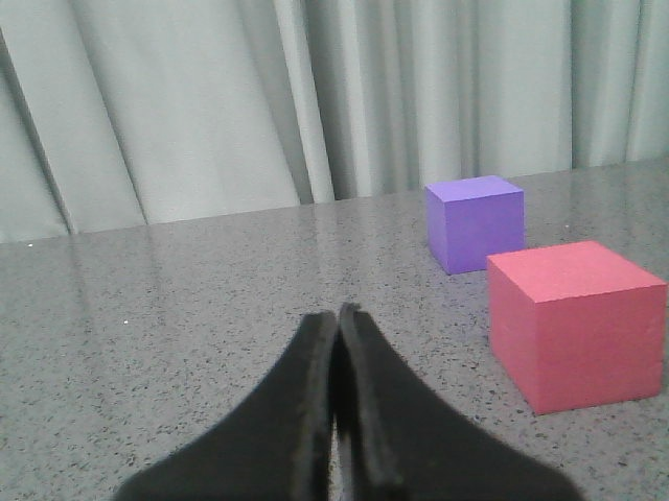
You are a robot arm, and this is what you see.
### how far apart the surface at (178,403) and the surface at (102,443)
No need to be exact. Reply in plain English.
It's about 0.04 m.

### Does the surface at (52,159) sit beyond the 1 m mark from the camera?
no

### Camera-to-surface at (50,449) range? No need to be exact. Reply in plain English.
Looks like 0.26 m.

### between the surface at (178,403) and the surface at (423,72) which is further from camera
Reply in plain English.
The more distant is the surface at (423,72).

